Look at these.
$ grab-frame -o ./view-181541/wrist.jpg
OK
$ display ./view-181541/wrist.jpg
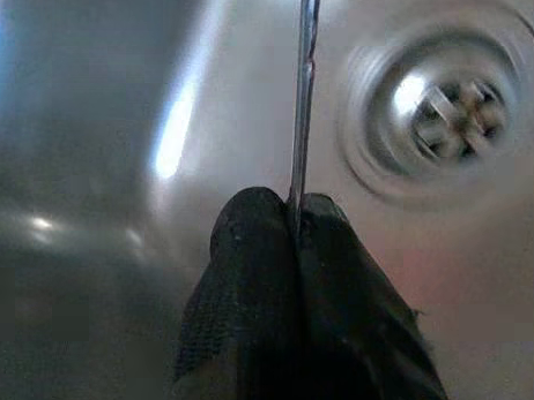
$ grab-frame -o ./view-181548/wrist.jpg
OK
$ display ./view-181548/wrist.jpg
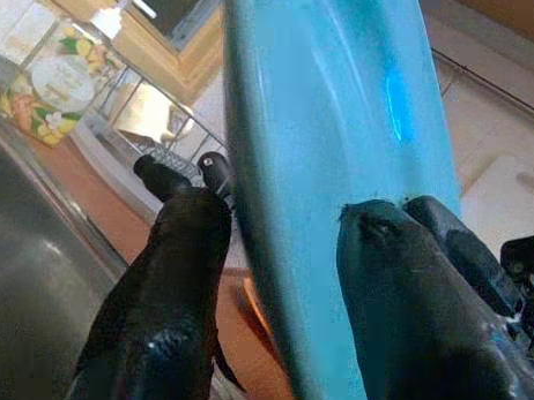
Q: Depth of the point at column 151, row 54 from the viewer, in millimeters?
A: 731
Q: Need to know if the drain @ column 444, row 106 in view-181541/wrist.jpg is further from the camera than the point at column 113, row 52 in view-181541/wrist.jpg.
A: no
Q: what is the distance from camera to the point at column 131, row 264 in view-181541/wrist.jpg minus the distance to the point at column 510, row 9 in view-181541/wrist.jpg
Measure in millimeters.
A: 82
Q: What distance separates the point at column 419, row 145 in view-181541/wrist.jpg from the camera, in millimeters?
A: 248
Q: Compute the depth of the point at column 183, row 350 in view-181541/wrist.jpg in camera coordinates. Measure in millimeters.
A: 62
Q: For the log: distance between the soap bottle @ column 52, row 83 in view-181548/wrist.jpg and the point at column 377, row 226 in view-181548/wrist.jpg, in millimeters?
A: 447
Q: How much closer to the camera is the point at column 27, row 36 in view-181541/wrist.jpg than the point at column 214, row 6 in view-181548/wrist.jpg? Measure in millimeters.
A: 561
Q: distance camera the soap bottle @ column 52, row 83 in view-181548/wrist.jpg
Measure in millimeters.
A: 447
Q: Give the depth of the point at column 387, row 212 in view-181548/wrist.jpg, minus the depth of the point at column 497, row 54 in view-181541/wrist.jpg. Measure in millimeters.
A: -137
